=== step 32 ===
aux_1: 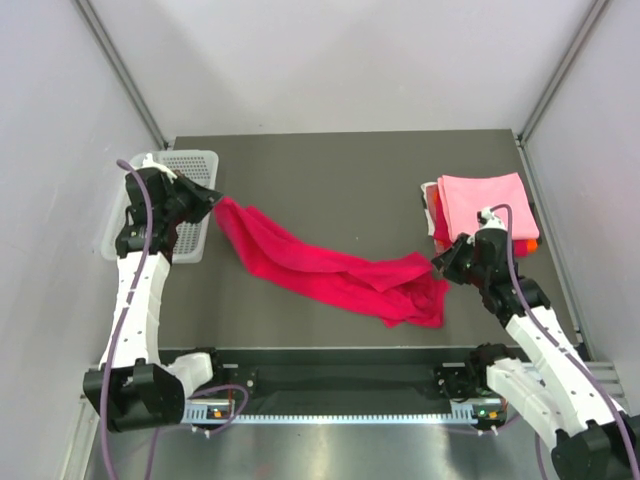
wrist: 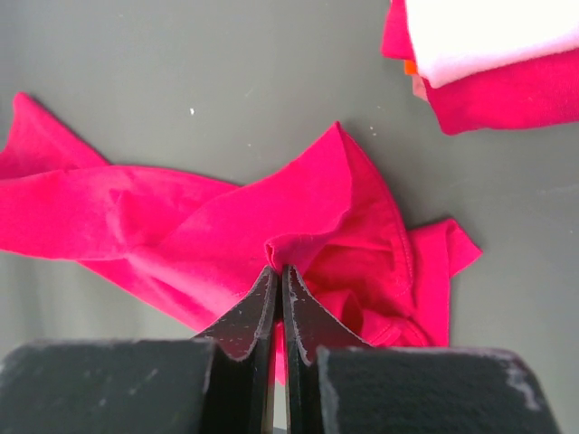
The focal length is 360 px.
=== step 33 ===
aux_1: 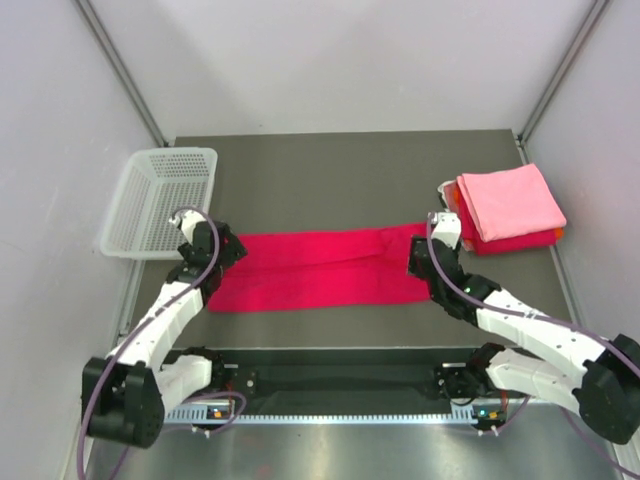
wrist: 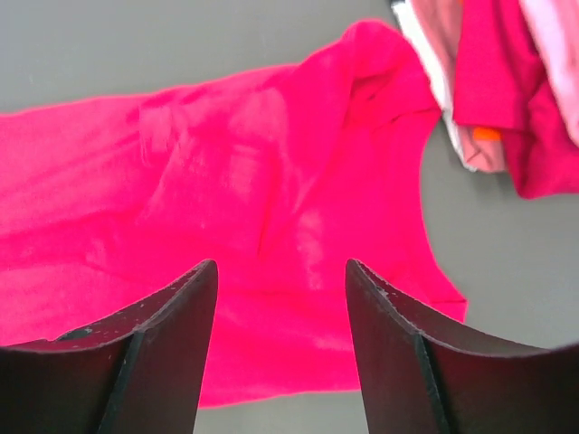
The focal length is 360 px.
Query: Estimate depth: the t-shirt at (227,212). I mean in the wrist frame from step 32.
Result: About 11.8 in
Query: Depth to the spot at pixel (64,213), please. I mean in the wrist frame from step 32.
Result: About 15.8 in
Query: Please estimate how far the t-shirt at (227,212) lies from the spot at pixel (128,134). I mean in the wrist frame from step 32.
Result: About 7.1 in
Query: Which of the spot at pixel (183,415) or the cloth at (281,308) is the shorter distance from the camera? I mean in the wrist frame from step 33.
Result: The spot at pixel (183,415)
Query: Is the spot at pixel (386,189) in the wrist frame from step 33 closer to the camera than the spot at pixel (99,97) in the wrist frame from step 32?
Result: Yes
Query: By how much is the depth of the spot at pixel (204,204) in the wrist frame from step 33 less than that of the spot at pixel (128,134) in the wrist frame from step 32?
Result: 6.0 in
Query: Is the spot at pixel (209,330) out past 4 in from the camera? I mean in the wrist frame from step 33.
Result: Yes
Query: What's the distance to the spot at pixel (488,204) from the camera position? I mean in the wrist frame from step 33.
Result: About 9.9 in
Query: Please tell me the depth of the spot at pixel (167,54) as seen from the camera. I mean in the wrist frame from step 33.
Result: About 10.7 in
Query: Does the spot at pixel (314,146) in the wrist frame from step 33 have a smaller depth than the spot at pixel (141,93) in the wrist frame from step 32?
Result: Yes
